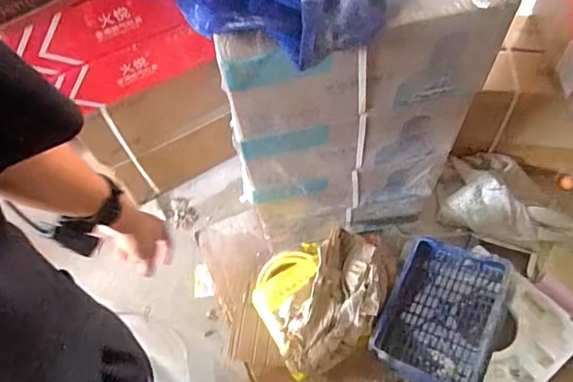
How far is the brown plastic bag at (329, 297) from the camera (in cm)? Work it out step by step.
Endpoints: (376, 243), (293, 376)
Physical span: about 42.3 cm
Span in the image = sqrt((376 - 293)^2 + (376 - 243)^2) = 157 px
Focal length: about 480 px
Distance = focal length * physical span / span in the image = 480 * 42.3 / 157 = 129.3 cm
